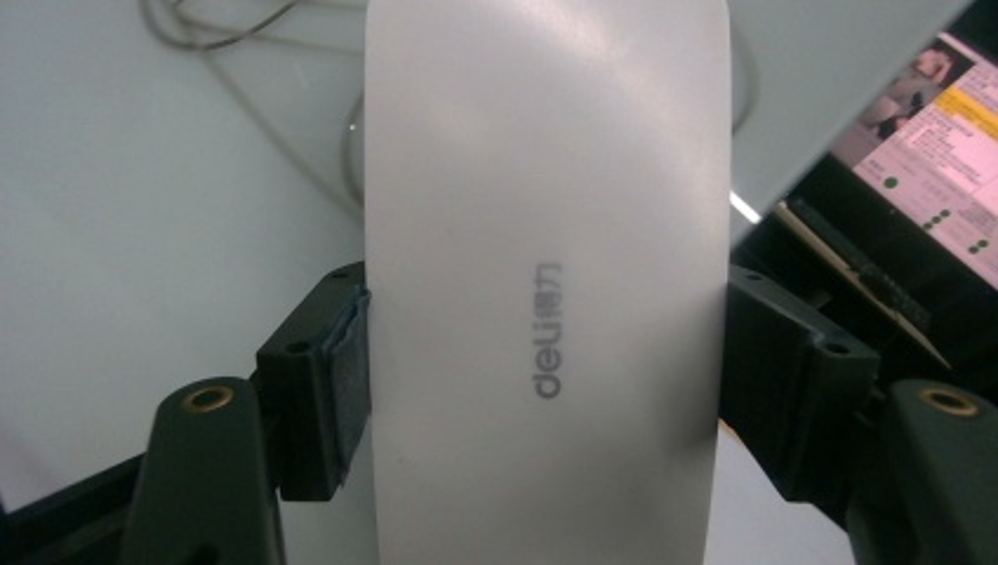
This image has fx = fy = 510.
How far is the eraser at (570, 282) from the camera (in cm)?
8.8
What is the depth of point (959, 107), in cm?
121.3
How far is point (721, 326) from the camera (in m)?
0.09
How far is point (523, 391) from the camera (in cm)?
8.9
